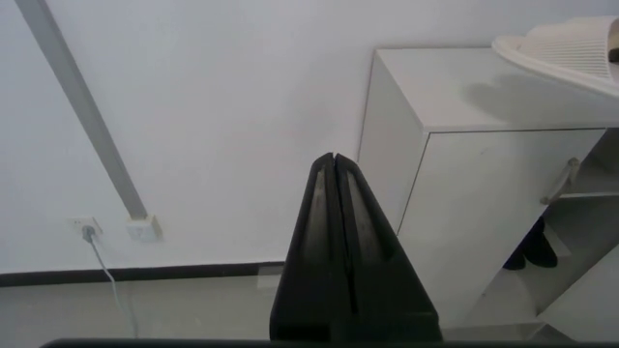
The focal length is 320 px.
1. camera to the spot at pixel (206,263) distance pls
1152 mm
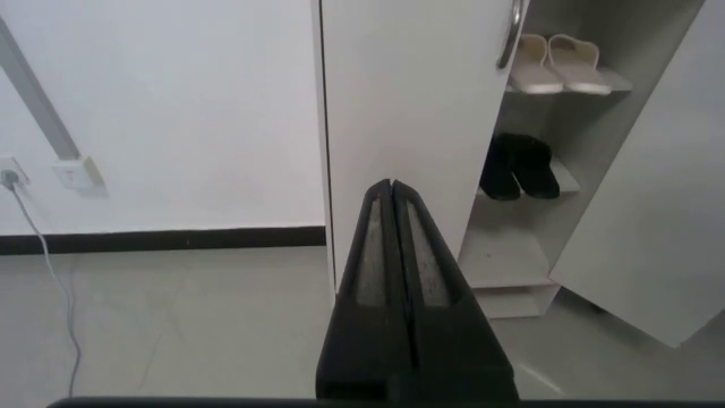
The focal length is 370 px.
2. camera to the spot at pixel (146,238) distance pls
1131 mm
